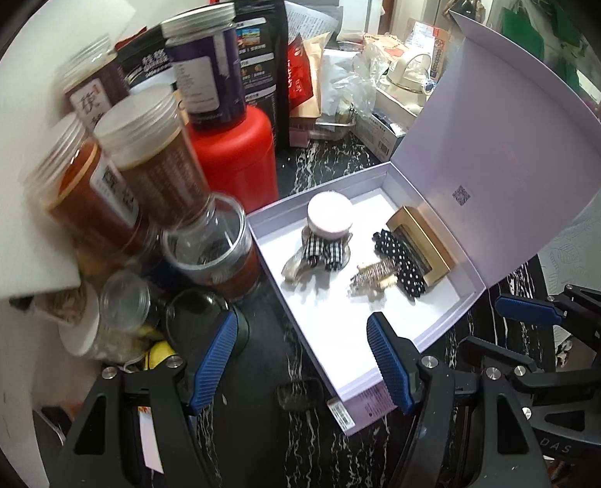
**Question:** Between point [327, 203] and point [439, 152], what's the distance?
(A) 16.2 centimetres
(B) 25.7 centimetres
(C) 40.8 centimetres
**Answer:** A

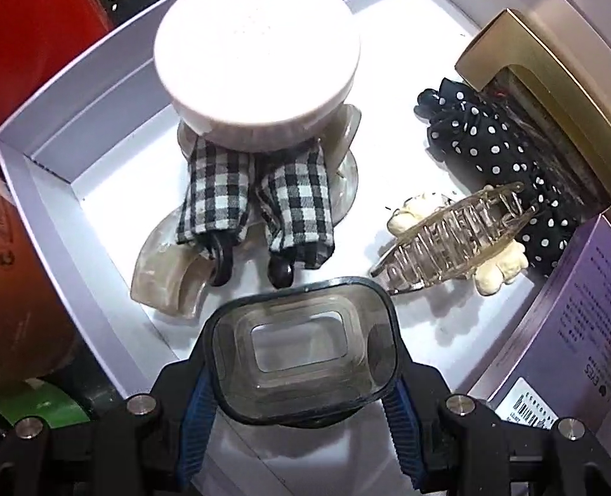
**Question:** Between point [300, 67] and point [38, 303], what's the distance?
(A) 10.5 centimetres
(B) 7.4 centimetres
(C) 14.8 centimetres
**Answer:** A

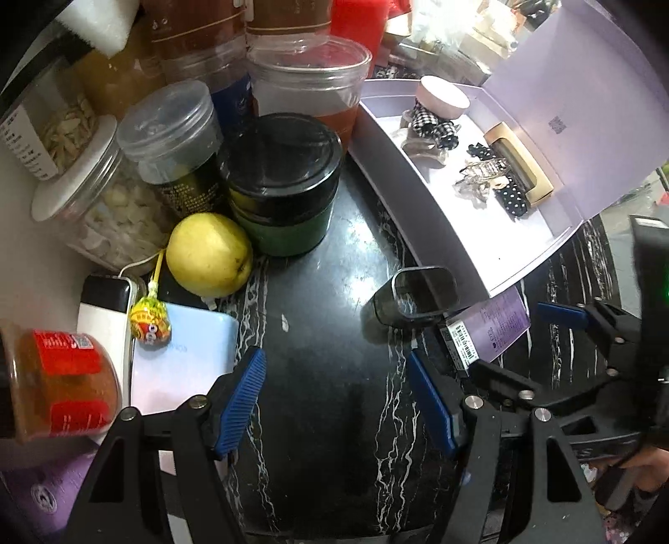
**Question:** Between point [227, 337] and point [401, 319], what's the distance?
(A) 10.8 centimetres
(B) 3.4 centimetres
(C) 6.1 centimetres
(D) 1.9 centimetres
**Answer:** A

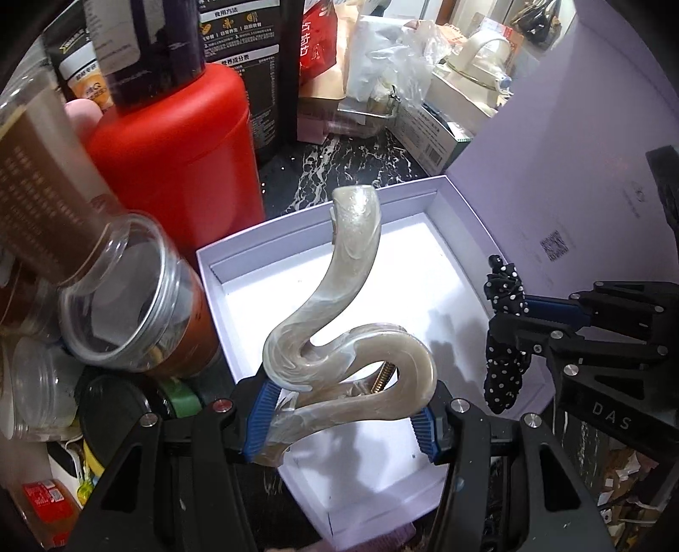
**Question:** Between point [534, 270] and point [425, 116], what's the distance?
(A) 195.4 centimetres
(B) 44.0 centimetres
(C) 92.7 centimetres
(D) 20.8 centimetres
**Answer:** D

